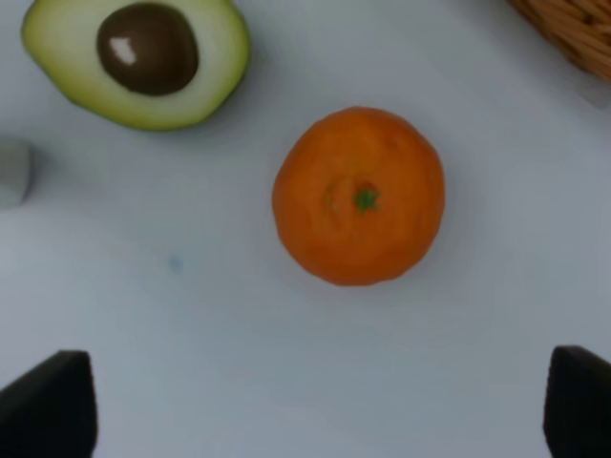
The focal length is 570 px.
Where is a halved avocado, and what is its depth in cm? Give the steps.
Pixel: (138, 57)
Edge pixels: (39, 65), (246, 65)
Size in the image = 246 − 39 = 207 px
Actual size ≈ 8.1 cm
Depth = focal length × actual size ÷ size in the image = 570 × 8.1 ÷ 207 = 22.3 cm
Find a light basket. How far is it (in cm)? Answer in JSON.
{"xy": [573, 32], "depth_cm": 23.1}
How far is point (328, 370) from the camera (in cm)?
28.5
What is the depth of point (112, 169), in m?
0.266
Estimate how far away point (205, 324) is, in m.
0.275
